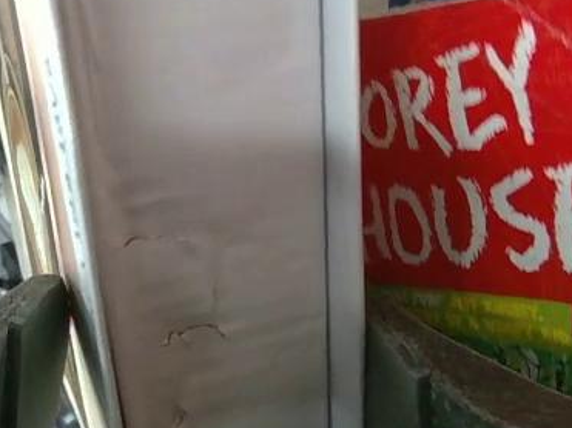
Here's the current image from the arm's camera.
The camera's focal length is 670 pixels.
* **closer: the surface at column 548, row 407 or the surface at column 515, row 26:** the surface at column 548, row 407
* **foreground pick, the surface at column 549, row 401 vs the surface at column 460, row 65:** the surface at column 549, row 401
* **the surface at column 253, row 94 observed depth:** 9.4 cm
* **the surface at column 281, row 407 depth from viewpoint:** 11.2 cm
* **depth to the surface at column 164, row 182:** 9.3 cm
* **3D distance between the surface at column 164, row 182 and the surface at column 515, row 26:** 5.5 cm
